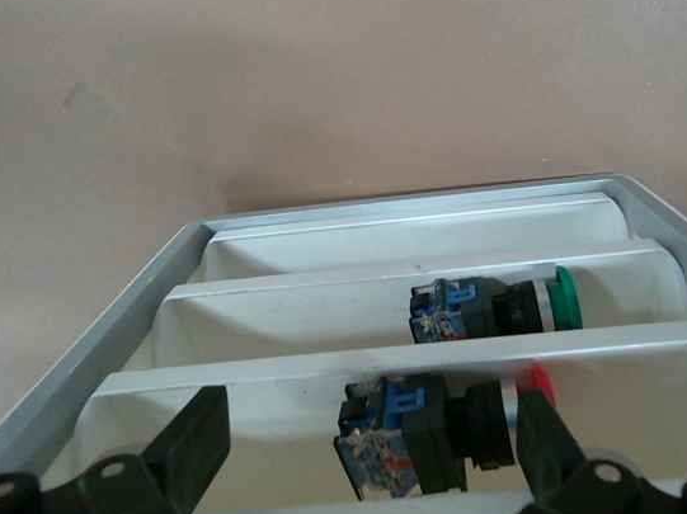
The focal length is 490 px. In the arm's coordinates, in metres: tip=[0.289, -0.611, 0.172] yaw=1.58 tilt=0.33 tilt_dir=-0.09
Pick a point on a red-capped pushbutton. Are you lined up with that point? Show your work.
Red-capped pushbutton: pixel (432, 434)
Spot straight below the gripper: (376, 385)
Offset right in the image ~ 0.020 m
Offset up in the image ~ -0.007 m
Image right, in the arm's axes = (cos(yaw), sin(yaw)) = (cos(1.58), sin(1.58)) = (-0.009, 1.000)
Image up, in the arm's axes = (-sin(yaw), cos(yaw)) = (-1.000, -0.009)
Move = offset right * image right + offset up * image up = 0.020 * (-0.009, 1.000) + (-0.007) * (-1.000, -0.009) = (0.007, 0.020) m
Target = tip + move = (0.289, -0.611) + (0.007, 0.020) = (0.296, -0.591) m
Length of the move = sqrt(0.007**2 + 0.020**2) = 0.021 m
Lined up (within 0.02 m)? 0.021 >= 0.02, so no
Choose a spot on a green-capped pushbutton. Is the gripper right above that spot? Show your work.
Green-capped pushbutton: pixel (495, 307)
Spot straight below the gripper: (376, 385)
Offset right in the image ~ 0.050 m
Offset up in the image ~ -0.003 m
Image right, in the arm's axes = (cos(yaw), sin(yaw)) = (cos(1.58), sin(1.58)) = (-0.009, 1.000)
Image up, in the arm's axes = (-sin(yaw), cos(yaw)) = (-1.000, -0.009)
Move = offset right * image right + offset up * image up = 0.050 * (-0.009, 1.000) + (-0.003) * (-1.000, -0.009) = (0.003, 0.050) m
Target = tip + move = (0.289, -0.611) + (0.003, 0.050) = (0.292, -0.561) m
Length of the move = sqrt(0.003**2 + 0.050**2) = 0.050 m
Lined up (within 0.02 m)? 0.050 >= 0.02, so no
